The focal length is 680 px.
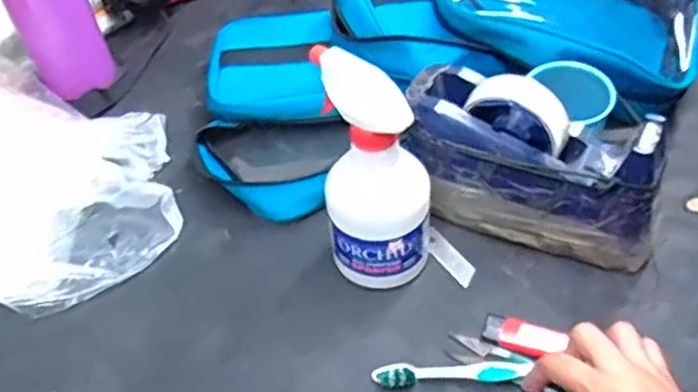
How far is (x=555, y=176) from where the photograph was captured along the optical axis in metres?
0.509

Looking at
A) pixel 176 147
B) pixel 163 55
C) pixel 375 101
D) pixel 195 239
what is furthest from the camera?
pixel 163 55

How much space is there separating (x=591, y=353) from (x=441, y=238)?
0.570 feet

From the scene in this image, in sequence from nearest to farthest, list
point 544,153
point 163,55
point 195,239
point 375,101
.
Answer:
point 375,101 → point 544,153 → point 195,239 → point 163,55

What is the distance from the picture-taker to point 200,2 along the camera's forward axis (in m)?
0.849

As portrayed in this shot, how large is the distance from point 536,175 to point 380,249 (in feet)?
0.430

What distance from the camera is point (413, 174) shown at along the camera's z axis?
0.502 m

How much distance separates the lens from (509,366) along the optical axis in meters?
0.479

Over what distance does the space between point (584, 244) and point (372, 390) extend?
203mm

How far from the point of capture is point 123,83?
2.429 ft

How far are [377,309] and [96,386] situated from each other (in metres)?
0.220

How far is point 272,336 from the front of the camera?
0.533 metres

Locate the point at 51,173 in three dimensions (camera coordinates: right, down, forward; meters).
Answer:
(-0.271, -0.020, 0.620)

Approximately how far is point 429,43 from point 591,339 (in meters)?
0.283

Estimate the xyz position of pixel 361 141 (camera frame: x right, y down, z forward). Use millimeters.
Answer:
(9, -37, 463)

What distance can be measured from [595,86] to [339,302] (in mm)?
294

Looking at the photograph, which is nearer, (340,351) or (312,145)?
(340,351)

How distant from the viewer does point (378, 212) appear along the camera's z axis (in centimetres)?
49.4

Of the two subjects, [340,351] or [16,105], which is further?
[16,105]

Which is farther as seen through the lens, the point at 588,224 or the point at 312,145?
the point at 312,145

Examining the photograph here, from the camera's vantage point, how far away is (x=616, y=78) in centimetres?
60.3

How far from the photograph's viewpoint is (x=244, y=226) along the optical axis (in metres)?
0.601

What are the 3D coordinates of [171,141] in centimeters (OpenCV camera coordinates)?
(-17.4, -5.3, 66.5)
